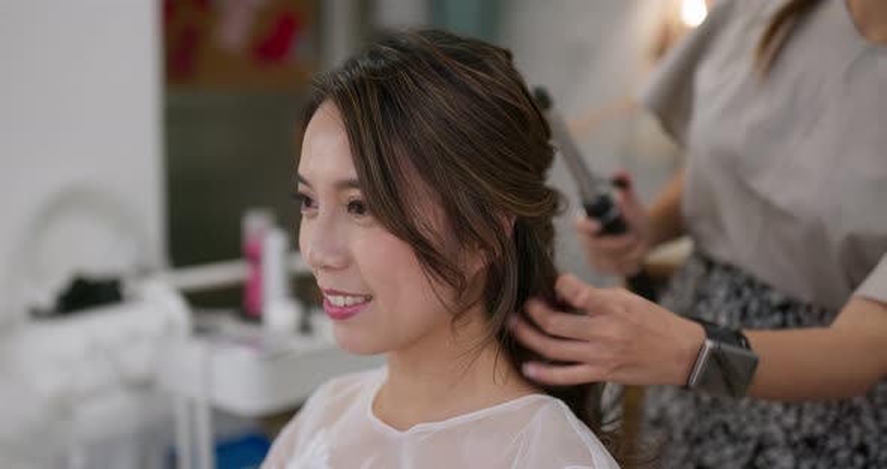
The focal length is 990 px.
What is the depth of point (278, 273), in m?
2.267
